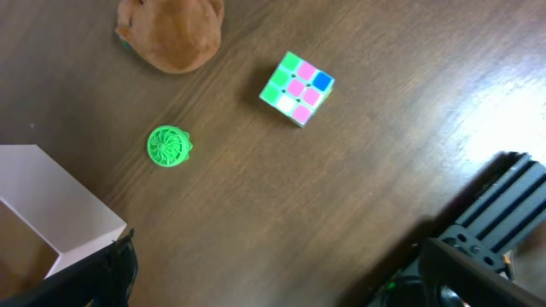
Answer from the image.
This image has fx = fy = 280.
Q1. If the image's left-right axis were reversed, which side of the puzzle cube near 296,90 would the green disc be on: left or right?
A1. right

Q2. Treated as a south-up map, would the brown plush lie to the north of the puzzle cube near 296,90?
A2. no

Q3. If a strip of tape covers one side edge of the picture far enough to hide the puzzle cube near 296,90 but not the green disc, which edge is it on: right or left?
A3. right

Q4. Which answer, right or left, is the true side of the gripper where the brown plush sits in the camera view?
A4. left

Q5. Is a small rightward camera yaw a good way to centre the brown plush?
A5. no

Q6. Printing this photo line by line beginning at the top, would the green disc start printing earlier than the brown plush?
A6. no

